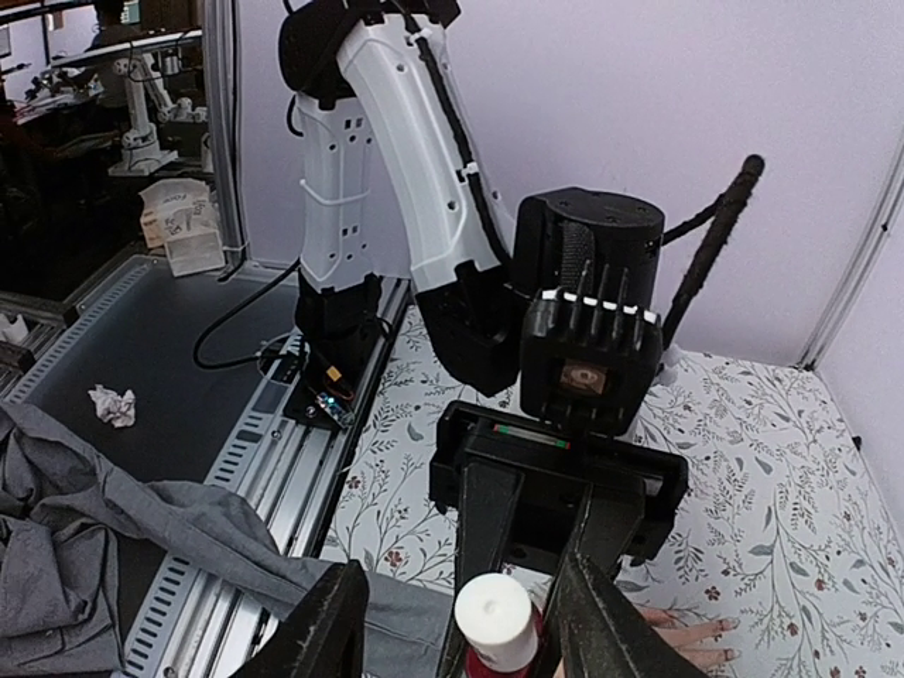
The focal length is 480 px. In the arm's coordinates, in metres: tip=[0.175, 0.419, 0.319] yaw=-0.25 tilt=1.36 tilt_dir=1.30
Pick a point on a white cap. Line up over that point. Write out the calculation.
White cap: pixel (495, 610)
Where the gripper would land: (460, 582)
Gap right in the image ~ 0.007 m
Gap up in the image ~ -0.010 m
Image right, in the arm's axes = (cos(yaw), sin(yaw)) = (cos(-0.25), sin(-0.25)) = (0.969, -0.247)
Image up, in the arm's axes = (-sin(yaw), cos(yaw)) = (0.247, 0.969)
Move = gap right * image right + gap up * image up = 0.007 * (0.969, -0.247) + (-0.010) * (0.247, 0.969) = (0.004, -0.011) m
Target = tip + move = (0.175, 0.419) + (0.004, -0.011) = (0.179, 0.408) m
Length of the move = sqrt(0.004**2 + (-0.011)**2) = 0.012 m
Lined up before the move (within 0.02 m)? 0.012 < 0.02, so yes
